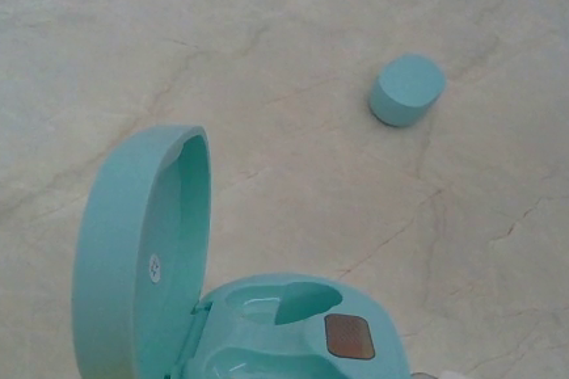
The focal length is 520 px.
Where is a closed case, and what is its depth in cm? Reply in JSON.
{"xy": [408, 89], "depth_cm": 34.7}
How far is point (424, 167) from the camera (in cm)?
34.9
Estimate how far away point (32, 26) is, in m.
0.322
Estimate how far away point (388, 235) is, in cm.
31.3
